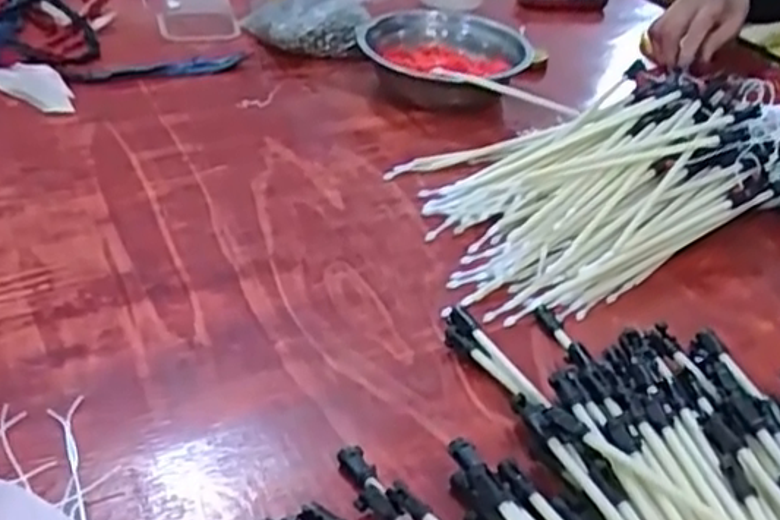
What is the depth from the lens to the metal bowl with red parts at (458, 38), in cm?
86.2
